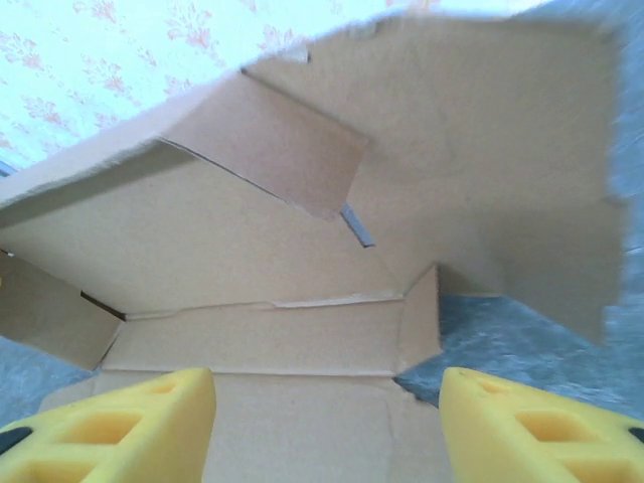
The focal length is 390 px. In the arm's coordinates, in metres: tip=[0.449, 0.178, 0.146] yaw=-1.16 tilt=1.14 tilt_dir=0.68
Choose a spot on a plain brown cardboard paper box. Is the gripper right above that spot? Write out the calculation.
Plain brown cardboard paper box: at (461, 133)
Where the gripper would land: (462, 449)
Offset right in the picture ~ 0.043 m
Offset up in the picture ~ 0.082 m
Picture right, in the arm's axes = (cos(yaw), sin(yaw)) = (cos(-1.16), sin(-1.16)) = (0.399, -0.917)
Picture up, in the arm's axes = (-sin(yaw), cos(yaw)) = (0.917, 0.399)
Move = offset right * picture right + offset up * picture up = 0.043 * (0.399, -0.917) + 0.082 * (0.917, 0.399) = (0.092, -0.007) m
Goal = tip + move = (0.449, 0.178) + (0.092, -0.007) = (0.541, 0.171) m
Length of the move = sqrt(0.092**2 + (-0.007)**2) = 0.092 m
Lined up (within 0.02 m)? 0.092 >= 0.02, so no
